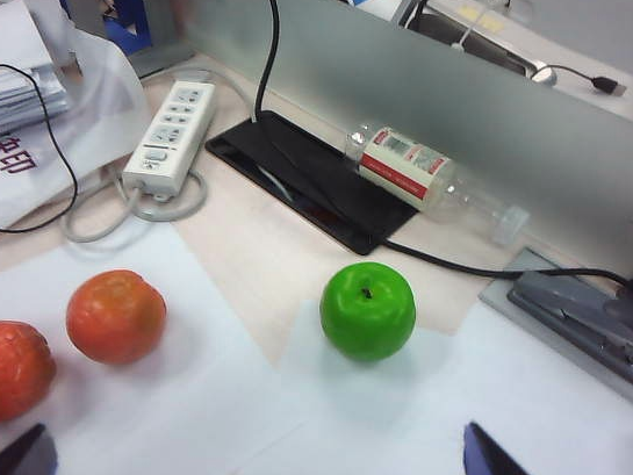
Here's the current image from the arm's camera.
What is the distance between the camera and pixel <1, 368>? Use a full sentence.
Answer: As far as I can tell, pixel <1, 368> is 15.2 inches from the camera.
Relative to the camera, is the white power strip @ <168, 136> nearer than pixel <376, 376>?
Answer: no
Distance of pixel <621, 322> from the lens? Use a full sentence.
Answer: The estimated depth of pixel <621, 322> from the camera is 17.4 inches.
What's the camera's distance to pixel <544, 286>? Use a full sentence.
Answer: From where the picture was taken, pixel <544, 286> is about 19.1 inches away.
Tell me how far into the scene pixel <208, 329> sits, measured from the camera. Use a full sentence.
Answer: Pixel <208, 329> sits 19.2 inches from the camera.
